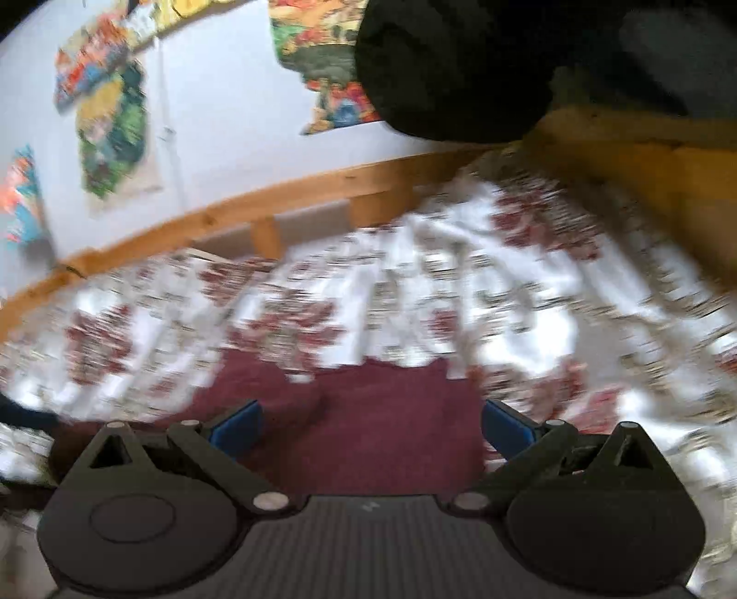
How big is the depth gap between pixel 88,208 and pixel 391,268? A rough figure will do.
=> 194 mm
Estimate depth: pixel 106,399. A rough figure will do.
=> 362 mm
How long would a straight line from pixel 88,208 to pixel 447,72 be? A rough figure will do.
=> 885 mm
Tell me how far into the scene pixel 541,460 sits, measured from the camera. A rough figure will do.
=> 65 mm
